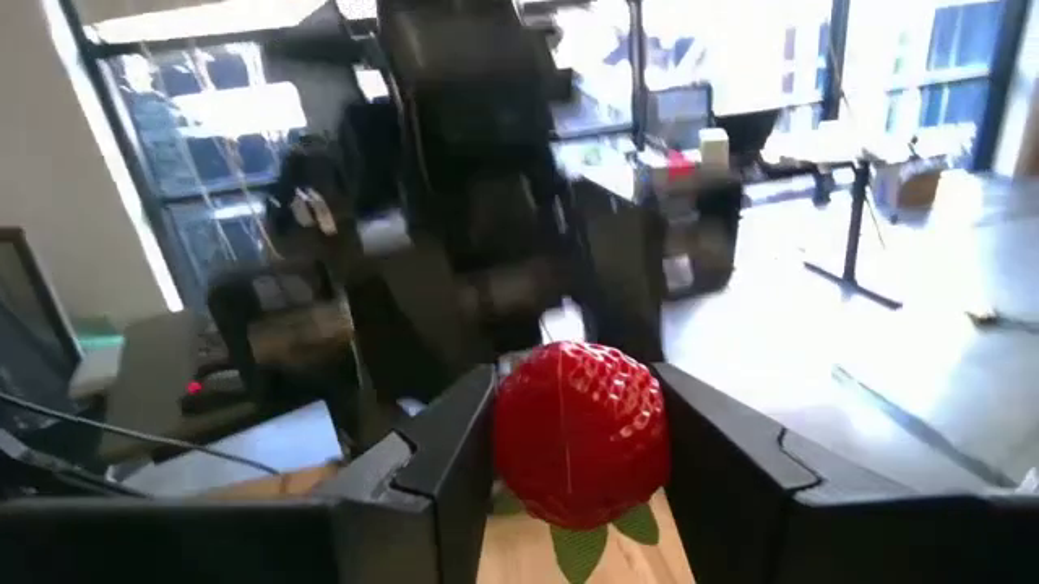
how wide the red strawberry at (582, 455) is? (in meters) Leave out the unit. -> 0.029
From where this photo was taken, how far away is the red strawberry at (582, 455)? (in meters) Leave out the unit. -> 0.083
